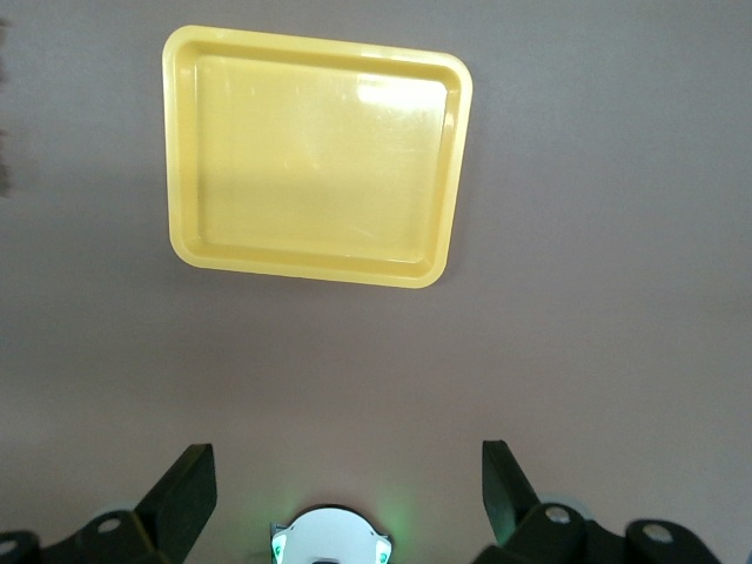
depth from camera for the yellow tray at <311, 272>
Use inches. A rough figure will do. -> It's 22 in away.
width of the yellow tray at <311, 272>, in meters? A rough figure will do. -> I'd say 0.33 m.
